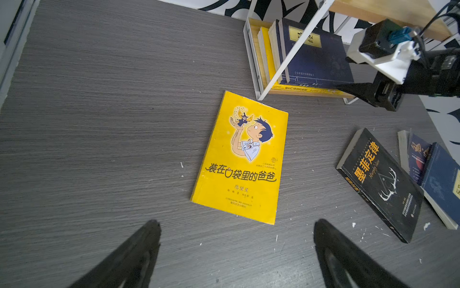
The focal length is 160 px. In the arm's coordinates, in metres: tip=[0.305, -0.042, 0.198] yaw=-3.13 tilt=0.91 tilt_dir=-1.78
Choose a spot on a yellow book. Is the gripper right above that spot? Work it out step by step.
Yellow book: at (237, 185)
Spot straight below the gripper: (203, 219)
Error right in the picture ~ 0.054 m
Error up in the picture ~ 0.050 m
Picture right, in the arm's axes = (cos(yaw), sin(yaw)) = (cos(-3.13), sin(-3.13)) = (-1.000, -0.012)
Picture up, in the arm's axes = (-sin(yaw), cos(yaw)) = (0.012, -1.000)
Move = error right * picture right + error up * picture up = 0.054 * (-1.000, -0.012) + 0.050 * (0.012, -1.000) = (-0.053, -0.051) m
Target = tip + move = (0.305, -0.042) + (-0.053, -0.051) = (0.252, -0.093) m
Length of the move = sqrt((-0.053)**2 + (-0.051)**2) = 0.074 m
Lined up (within 0.02 m)? 0.074 >= 0.02, so no
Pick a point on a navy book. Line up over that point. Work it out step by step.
Navy book: at (318, 67)
Spot straight below the gripper: (203, 219)
Error right in the picture ~ 0.225 m
Error up in the picture ~ 0.287 m
Picture right, in the arm's axes = (cos(yaw), sin(yaw)) = (cos(-3.13), sin(-3.13)) = (-1.000, -0.012)
Picture up, in the arm's axes = (-sin(yaw), cos(yaw)) = (0.012, -1.000)
Move = error right * picture right + error up * picture up = 0.225 * (-1.000, -0.012) + 0.287 * (0.012, -1.000) = (-0.222, -0.290) m
Target = tip + move = (0.305, -0.042) + (-0.222, -0.290) = (0.083, -0.332) m
Length of the move = sqrt((-0.222)**2 + (-0.290)**2) = 0.365 m
Lined up before moving (within 0.02 m)? 0.365 >= 0.02, so no
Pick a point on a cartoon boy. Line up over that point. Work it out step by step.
Cartoon boy: at (259, 131)
Spot straight below the gripper: (203, 219)
Error right in the picture ~ 0.099 m
Error up in the picture ~ 0.151 m
Picture right, in the arm's axes = (cos(yaw), sin(yaw)) = (cos(-3.13), sin(-3.13)) = (-1.000, -0.012)
Picture up, in the arm's axes = (-sin(yaw), cos(yaw)) = (0.012, -1.000)
Move = error right * picture right + error up * picture up = 0.099 * (-1.000, -0.012) + 0.151 * (0.012, -1.000) = (-0.097, -0.152) m
Target = tip + move = (0.305, -0.042) + (-0.097, -0.152) = (0.208, -0.194) m
Length of the move = sqrt((-0.097)**2 + (-0.152)**2) = 0.180 m
Lined up before moving (within 0.02 m)? 0.180 >= 0.02, so no
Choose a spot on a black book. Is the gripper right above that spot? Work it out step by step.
Black book: at (368, 167)
Spot straight below the gripper: (203, 219)
Error right in the picture ~ 0.379 m
Error up in the picture ~ 0.101 m
Picture right, in the arm's axes = (cos(yaw), sin(yaw)) = (cos(-3.13), sin(-3.13)) = (-1.000, -0.012)
Picture up, in the arm's axes = (-sin(yaw), cos(yaw)) = (0.012, -1.000)
Move = error right * picture right + error up * picture up = 0.379 * (-1.000, -0.012) + 0.101 * (0.012, -1.000) = (-0.378, -0.106) m
Target = tip + move = (0.305, -0.042) + (-0.378, -0.106) = (-0.073, -0.148) m
Length of the move = sqrt((-0.378)**2 + (-0.106)**2) = 0.393 m
Lined up (within 0.02 m)? 0.393 >= 0.02, so no
